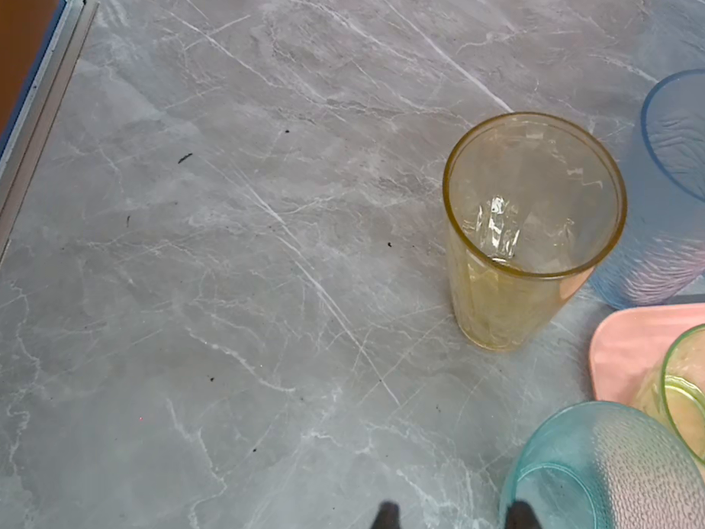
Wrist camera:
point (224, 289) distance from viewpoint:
0.373 m
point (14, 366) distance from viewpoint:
0.371 m
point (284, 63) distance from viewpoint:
0.455 m
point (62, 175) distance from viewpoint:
0.429 m
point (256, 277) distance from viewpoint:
0.374 m
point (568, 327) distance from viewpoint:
0.327 m
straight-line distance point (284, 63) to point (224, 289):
0.196 m
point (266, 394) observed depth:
0.340 m
